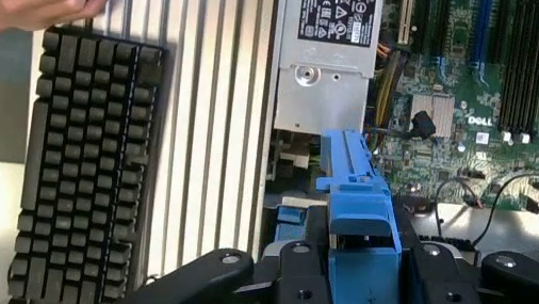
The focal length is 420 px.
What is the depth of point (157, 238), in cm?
47.7
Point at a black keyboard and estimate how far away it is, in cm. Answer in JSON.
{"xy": [92, 137], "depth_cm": 43.1}
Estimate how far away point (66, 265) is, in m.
0.448
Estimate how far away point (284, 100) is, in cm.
29.6
